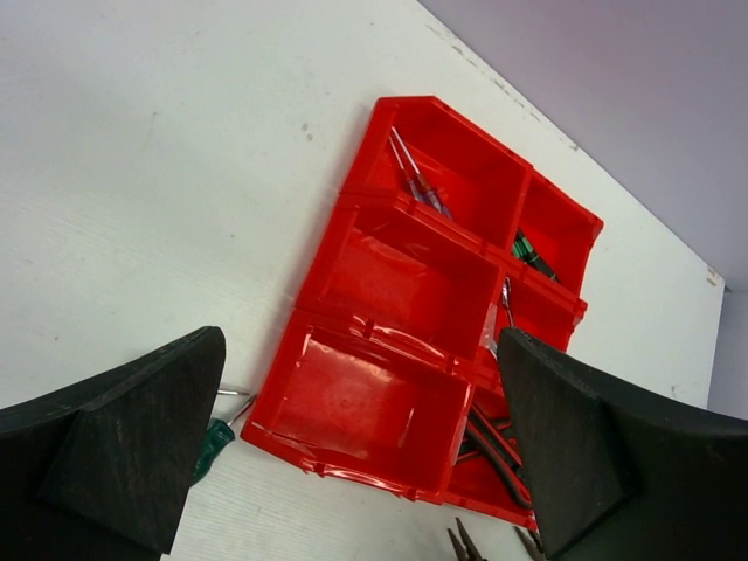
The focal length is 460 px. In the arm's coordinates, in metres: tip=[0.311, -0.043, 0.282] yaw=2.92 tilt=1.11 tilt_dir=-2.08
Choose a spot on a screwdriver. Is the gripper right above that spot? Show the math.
Screwdriver: at (219, 435)
Going straight down, the gripper lands at: (211, 349)
Gap right in the image ≈ 0.005 m
Gap up in the image ≈ -0.070 m
Image right, in the arm's axes = (cos(yaw), sin(yaw)) = (cos(2.92), sin(2.92)) = (-0.976, 0.220)
Image up, in the arm's axes = (-sin(yaw), cos(yaw)) = (-0.220, -0.976)
Move = gap right · image right + gap up · image up = 0.005 · (-0.976, 0.220) + (-0.070) · (-0.220, -0.976) = (0.011, 0.069) m
Goal = tip + move = (0.311, -0.043) + (0.011, 0.069) = (0.322, 0.026) m
Length of the move = √(0.011² + 0.069²) = 0.070 m
Lined up (within 0.02 m)? 0.070 ≥ 0.02, so no
